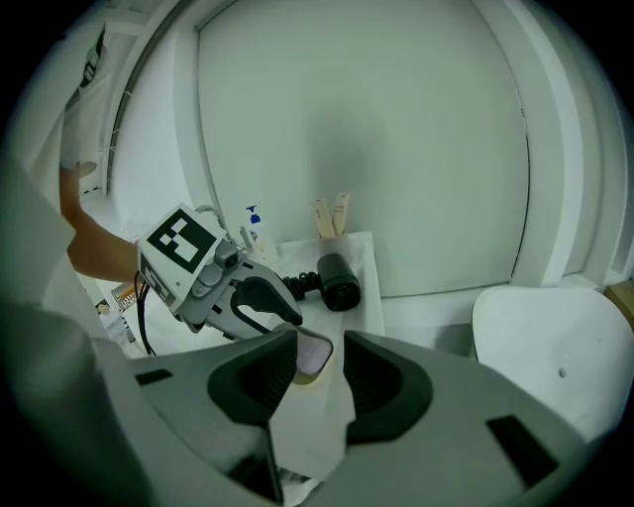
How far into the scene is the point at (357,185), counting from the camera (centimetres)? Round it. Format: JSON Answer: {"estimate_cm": 53}
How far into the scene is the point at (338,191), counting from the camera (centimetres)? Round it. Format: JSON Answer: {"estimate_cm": 56}
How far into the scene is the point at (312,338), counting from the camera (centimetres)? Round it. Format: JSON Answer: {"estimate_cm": 20}
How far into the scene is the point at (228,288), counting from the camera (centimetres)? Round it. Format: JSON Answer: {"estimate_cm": 16}
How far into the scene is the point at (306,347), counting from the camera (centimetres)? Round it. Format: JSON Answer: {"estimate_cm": 19}
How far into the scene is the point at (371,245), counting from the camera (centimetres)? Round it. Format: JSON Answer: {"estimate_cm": 44}
